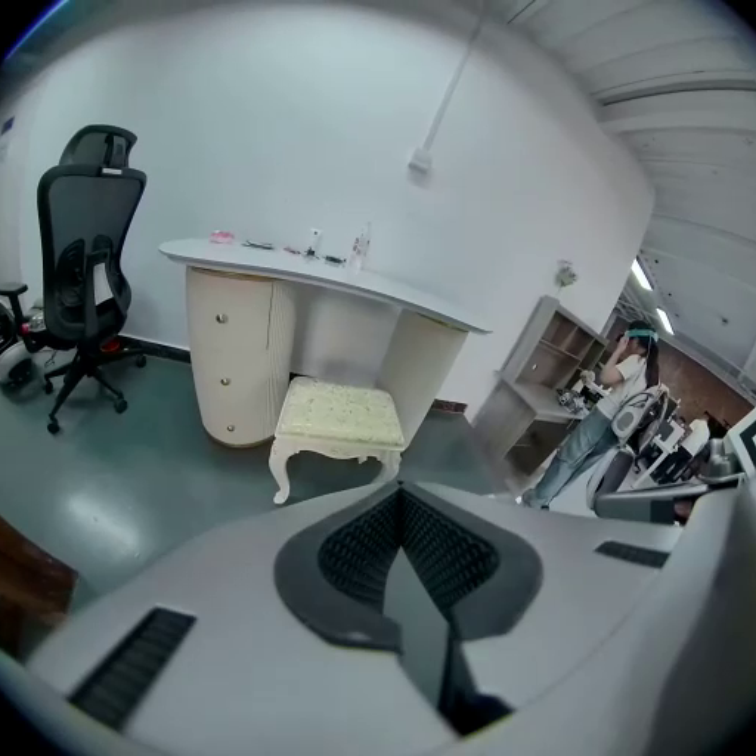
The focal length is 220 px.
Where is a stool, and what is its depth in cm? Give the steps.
Position in the image: (337, 421)
Edges: (272, 444), (398, 417)
Size in the image = sqrt((398 - 272)^2 + (444 - 417)^2) = 129 px
Physical size ≈ 35.3 cm
Depth = focal length * physical size / size in the image = 220 * 35.3 / 129 = 60.2 cm
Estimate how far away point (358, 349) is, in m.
1.171
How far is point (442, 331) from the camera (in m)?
0.727
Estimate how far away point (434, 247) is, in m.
0.957
